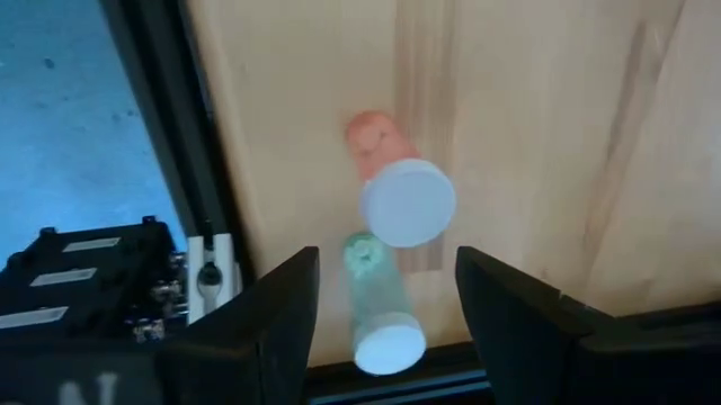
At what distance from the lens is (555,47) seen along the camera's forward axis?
0.481ft

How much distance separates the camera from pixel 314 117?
0.149 meters

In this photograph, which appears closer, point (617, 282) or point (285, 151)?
point (285, 151)

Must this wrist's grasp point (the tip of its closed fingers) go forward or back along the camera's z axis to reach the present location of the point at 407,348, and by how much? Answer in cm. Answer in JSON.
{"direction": "forward", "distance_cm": 2.1}

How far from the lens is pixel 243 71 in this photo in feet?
0.450

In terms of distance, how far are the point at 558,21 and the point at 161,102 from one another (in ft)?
0.511

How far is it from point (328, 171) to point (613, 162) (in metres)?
0.140

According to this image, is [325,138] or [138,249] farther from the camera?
[138,249]

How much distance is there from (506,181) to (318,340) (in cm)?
13.7

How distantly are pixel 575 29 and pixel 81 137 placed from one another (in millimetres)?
1109

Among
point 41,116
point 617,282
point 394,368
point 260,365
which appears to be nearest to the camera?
point 260,365

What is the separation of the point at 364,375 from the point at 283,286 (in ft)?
0.565

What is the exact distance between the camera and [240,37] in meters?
0.131

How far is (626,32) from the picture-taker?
14.7cm

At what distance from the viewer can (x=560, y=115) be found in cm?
16.2

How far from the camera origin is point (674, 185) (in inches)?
7.49

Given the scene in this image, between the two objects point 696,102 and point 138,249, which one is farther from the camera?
point 138,249

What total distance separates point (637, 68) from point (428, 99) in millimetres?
92

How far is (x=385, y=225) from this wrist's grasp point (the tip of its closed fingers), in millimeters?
14

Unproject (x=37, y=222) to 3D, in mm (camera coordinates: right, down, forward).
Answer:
(-898, 60, 1012)

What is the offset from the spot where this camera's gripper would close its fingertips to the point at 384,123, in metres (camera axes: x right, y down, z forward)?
(0.000, -0.050, 0.041)

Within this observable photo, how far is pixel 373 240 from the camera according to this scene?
0.576ft

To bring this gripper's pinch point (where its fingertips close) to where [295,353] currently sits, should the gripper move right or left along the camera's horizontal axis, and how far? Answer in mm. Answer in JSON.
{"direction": "left", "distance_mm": 24}

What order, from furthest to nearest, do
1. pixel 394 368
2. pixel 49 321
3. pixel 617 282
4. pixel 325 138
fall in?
pixel 49 321 → pixel 617 282 → pixel 325 138 → pixel 394 368

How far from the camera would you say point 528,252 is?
20.1 cm

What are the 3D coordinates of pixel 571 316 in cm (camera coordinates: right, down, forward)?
(3.8, 2.1, 6.4)

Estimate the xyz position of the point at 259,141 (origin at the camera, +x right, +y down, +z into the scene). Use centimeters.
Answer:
(-4.1, -2.5, 15.1)
